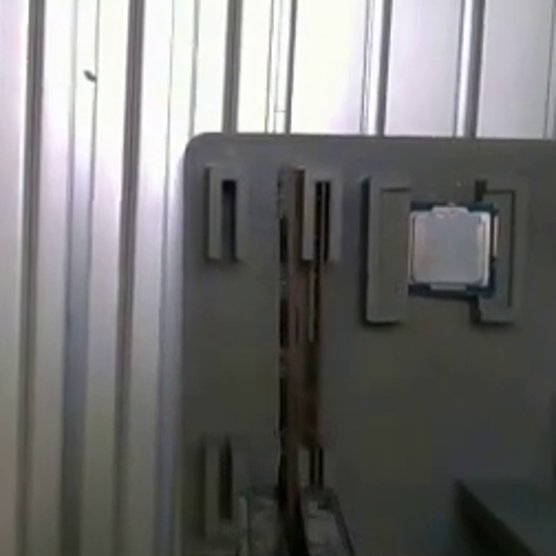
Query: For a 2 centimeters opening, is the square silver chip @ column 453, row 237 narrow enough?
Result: no
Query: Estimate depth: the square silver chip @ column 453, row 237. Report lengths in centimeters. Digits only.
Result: 34.4
